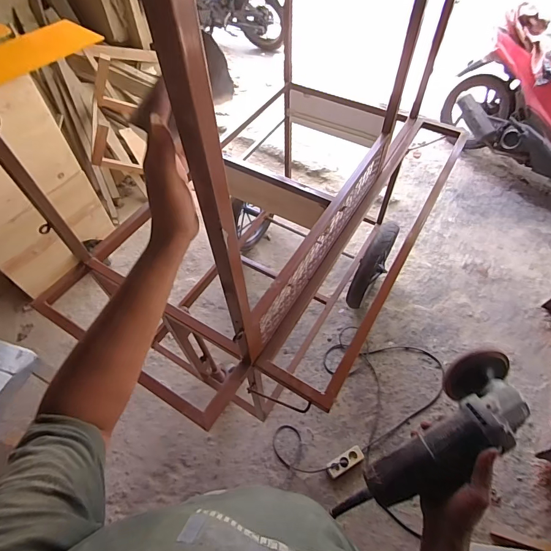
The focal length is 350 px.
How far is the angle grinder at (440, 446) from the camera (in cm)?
49.4
